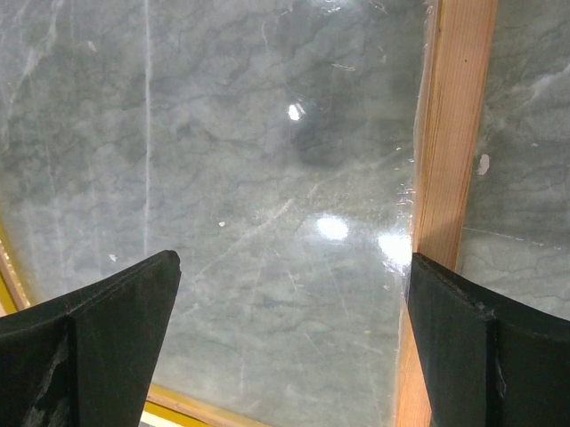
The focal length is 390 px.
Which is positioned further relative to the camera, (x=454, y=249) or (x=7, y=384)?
(x=454, y=249)

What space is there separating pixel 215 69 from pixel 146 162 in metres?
0.070

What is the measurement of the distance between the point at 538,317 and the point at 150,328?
0.109 m

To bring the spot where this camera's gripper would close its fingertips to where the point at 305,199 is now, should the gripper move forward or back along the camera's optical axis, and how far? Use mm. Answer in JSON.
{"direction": "forward", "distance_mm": 32}

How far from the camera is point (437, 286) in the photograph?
10.8 cm

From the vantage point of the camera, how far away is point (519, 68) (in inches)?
4.91

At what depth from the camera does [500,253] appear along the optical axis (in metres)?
0.154

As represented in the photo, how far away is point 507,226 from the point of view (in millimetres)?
148

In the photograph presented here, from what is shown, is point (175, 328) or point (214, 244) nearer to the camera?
point (214, 244)

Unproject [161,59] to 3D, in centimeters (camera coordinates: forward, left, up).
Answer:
(18.0, 5.7, 7.1)

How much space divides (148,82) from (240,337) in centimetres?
15.5

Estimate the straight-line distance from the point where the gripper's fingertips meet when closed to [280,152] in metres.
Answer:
0.053

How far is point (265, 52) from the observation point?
0.520 ft

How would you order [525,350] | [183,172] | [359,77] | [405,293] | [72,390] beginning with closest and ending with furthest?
[525,350] → [72,390] → [359,77] → [405,293] → [183,172]

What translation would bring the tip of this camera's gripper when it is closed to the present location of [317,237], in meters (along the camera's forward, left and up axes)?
(0.038, -0.014, 0.006)

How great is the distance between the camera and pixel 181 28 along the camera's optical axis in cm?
17.0

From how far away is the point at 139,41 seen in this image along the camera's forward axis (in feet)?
0.594

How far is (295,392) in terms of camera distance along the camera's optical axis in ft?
0.805

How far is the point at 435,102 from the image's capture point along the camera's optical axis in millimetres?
132

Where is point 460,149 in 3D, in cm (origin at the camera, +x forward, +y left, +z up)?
(13.4, -6.2, 2.3)

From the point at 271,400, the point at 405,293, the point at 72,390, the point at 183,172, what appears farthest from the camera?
the point at 271,400

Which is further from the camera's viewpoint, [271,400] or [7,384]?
[271,400]

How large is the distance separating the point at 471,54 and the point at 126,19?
15.0 cm

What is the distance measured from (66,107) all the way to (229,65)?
0.109 metres

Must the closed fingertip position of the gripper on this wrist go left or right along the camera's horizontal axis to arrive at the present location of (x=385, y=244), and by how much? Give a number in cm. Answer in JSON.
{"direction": "right", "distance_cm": 4.3}

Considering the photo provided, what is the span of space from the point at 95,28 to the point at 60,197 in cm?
11.7

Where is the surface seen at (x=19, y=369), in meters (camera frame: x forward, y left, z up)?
(0.070, 0.046, -0.027)
